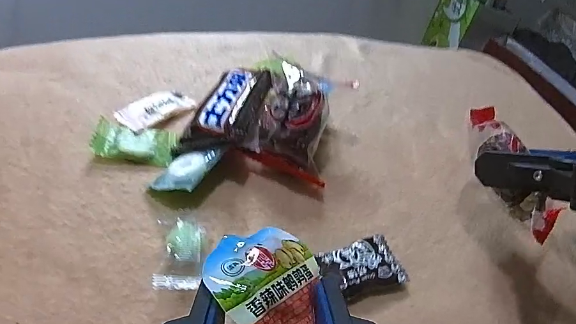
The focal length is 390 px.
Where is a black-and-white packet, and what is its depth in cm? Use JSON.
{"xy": [363, 264], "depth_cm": 17.2}
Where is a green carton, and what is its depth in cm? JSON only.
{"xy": [460, 7], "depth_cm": 78.6}
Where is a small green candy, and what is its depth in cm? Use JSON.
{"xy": [183, 241], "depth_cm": 16.8}
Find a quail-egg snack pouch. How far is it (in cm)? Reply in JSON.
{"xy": [271, 293], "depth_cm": 10.7}
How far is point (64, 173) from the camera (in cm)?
17.7
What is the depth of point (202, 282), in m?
0.110
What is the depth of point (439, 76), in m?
0.353
